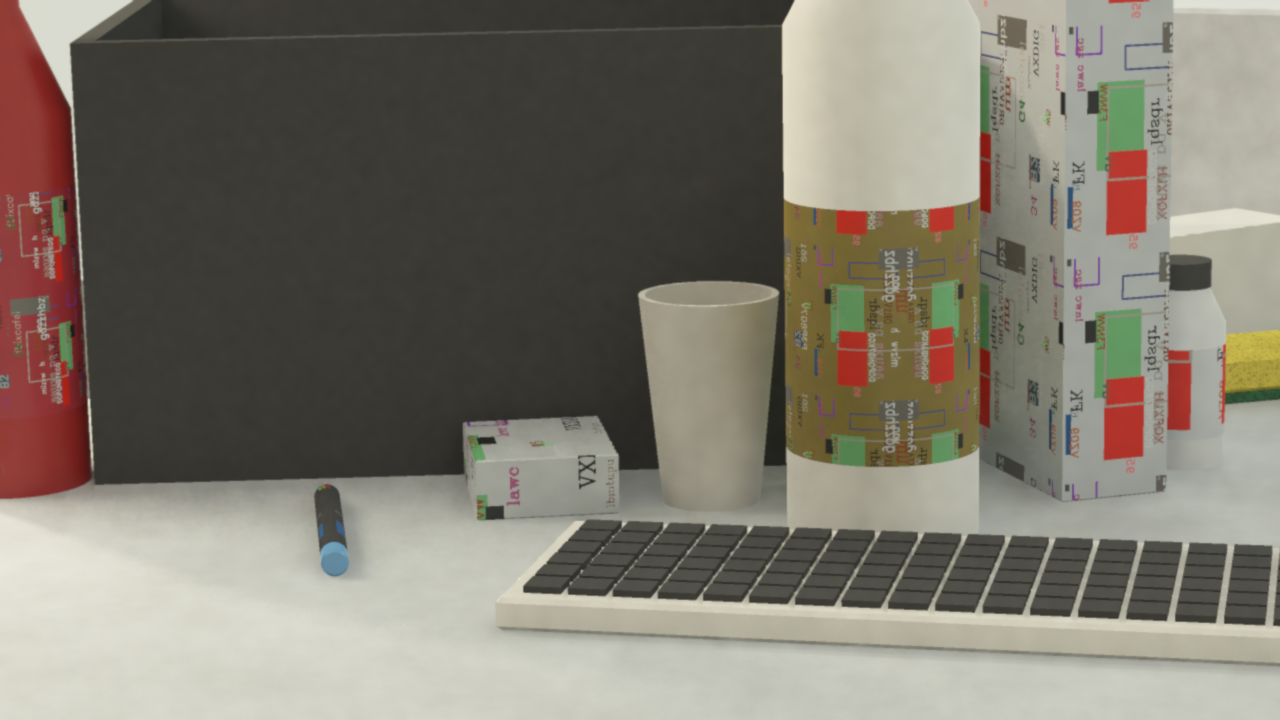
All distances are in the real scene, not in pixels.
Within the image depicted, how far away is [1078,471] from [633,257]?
243mm

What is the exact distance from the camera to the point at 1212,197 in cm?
318.1

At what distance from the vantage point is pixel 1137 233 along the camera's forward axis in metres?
1.439

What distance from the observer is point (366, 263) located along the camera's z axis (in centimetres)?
150.9

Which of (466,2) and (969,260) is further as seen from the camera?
(466,2)

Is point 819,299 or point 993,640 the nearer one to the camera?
point 993,640

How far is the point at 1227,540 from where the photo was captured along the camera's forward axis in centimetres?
138.0

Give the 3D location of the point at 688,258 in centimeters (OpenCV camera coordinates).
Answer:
(2.4, -5.0, 151.5)

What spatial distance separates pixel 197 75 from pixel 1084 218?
0.433 m

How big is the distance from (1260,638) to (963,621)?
0.380 ft

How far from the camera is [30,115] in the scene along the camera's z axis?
4.831 ft

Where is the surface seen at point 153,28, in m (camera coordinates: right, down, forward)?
(-0.274, -0.187, 1.727)

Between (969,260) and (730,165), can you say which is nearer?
(969,260)

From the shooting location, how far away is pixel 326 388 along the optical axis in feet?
4.990

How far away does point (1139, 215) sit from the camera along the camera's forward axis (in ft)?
4.716

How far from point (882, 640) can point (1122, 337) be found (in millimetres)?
284

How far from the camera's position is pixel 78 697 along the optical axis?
1185mm

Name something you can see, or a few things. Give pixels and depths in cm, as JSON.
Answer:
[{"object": "marker", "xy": [331, 530], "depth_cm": 138.0}, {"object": "box", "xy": [540, 468], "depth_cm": 143.9}]
